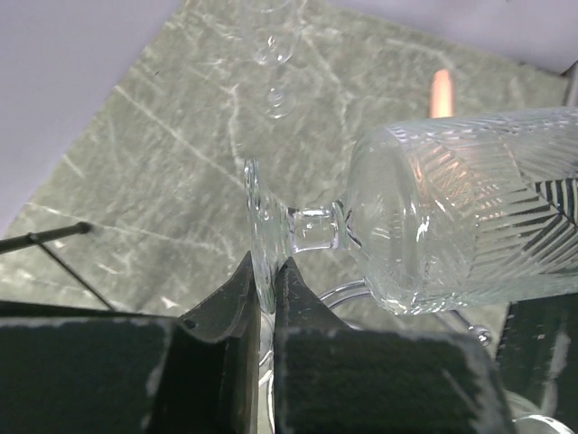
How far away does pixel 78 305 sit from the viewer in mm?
490

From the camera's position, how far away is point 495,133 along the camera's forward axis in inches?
4.15

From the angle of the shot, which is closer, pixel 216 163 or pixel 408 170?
pixel 408 170

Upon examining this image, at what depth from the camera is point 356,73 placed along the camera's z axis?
1.985ft

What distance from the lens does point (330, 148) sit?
55.8cm

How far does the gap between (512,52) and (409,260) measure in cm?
71.9

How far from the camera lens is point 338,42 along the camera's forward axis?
63.0cm

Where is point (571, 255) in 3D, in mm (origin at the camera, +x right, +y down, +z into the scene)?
(85, 11, 105)

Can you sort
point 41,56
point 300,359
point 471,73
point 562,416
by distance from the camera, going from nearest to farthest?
point 300,359, point 562,416, point 41,56, point 471,73

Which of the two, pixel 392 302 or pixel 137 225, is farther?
pixel 137 225

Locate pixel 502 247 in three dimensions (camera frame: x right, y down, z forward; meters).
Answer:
(0.061, 0.008, 0.100)

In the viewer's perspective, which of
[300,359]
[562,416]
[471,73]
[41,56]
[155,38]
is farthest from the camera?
[155,38]

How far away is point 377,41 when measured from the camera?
0.628m

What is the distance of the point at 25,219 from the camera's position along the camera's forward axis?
537 millimetres

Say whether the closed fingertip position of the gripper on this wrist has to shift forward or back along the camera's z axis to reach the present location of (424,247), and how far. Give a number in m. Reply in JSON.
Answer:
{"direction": "back", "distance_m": 0.051}

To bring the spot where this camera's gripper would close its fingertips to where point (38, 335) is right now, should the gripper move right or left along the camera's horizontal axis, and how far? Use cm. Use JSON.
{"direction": "left", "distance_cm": 1.8}

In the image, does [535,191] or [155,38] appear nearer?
[535,191]

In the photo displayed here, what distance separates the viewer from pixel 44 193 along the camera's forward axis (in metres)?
0.550

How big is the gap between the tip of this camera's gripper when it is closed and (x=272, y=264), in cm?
2.7

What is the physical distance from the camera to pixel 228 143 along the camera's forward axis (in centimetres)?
56.8

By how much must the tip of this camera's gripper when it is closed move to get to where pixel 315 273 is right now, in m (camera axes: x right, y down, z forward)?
(0.045, 0.058, 0.344)

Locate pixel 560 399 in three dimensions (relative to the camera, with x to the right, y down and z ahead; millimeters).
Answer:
(332, 219, 427)

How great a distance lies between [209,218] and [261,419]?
1.465 feet

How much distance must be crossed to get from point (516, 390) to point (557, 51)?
555mm

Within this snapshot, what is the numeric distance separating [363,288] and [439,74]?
371mm

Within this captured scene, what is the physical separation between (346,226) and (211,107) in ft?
1.743
